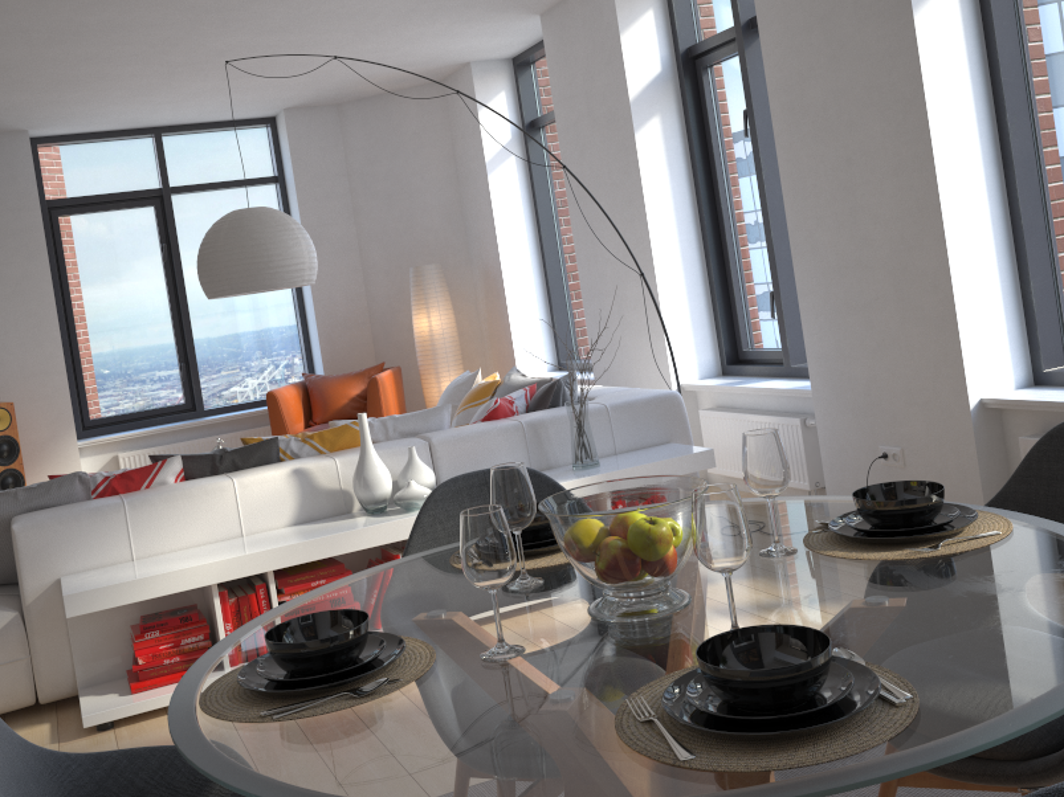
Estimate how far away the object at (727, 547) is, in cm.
166.6
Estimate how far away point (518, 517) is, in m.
2.109
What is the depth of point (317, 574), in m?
4.458
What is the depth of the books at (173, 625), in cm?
432.4
